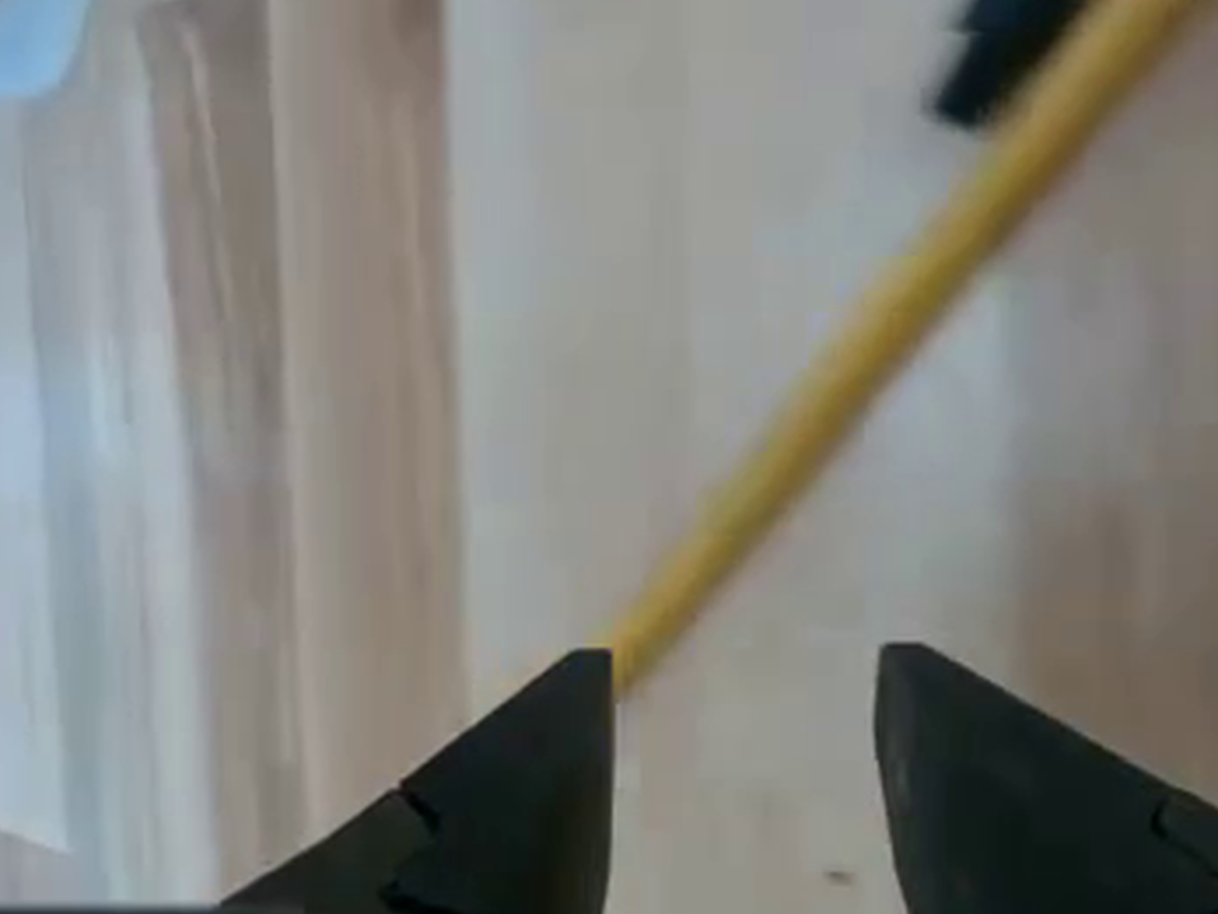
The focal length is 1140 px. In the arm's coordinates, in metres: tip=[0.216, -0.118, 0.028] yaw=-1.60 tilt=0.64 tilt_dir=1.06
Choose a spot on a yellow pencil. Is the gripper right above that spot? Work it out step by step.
Yellow pencil: pixel (901, 306)
Going straight down, the gripper lands at: (922, 630)
Gap right in the image ≈ -0.002 m
Gap up in the image ≈ 0.042 m
Image right, in the arm's axes = (cos(yaw), sin(yaw)) = (cos(-1.60), sin(-1.60)) = (-0.029, -1.000)
Image up, in the arm's axes = (-sin(yaw), cos(yaw)) = (1.000, -0.029)
Move = gap right * image right + gap up * image up = -0.002 * (-0.029, -1.000) + 0.042 * (1.000, -0.029) = (0.042, 0.001) m
New position = tip + move = (0.216, -0.118) + (0.042, 0.001) = (0.258, -0.117) m
Distance to move = sqrt(0.042^2 + 0.001^2) = 0.042 m
Lined up (within 0.02 m)? 0.042 >= 0.02, so no
